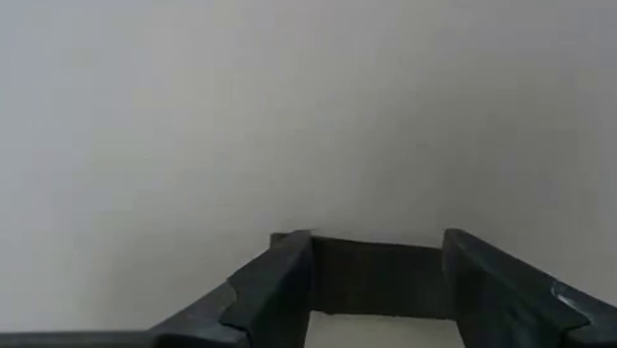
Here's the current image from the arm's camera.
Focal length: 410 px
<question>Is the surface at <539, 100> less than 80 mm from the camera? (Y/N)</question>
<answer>N.</answer>
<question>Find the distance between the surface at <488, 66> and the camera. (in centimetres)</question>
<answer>About 10.8 cm.</answer>
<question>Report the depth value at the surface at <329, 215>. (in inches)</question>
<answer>About 4.3 in.</answer>
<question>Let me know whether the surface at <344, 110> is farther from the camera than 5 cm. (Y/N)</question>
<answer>Y.</answer>
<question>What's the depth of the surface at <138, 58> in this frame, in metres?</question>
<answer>About 0.108 m.</answer>
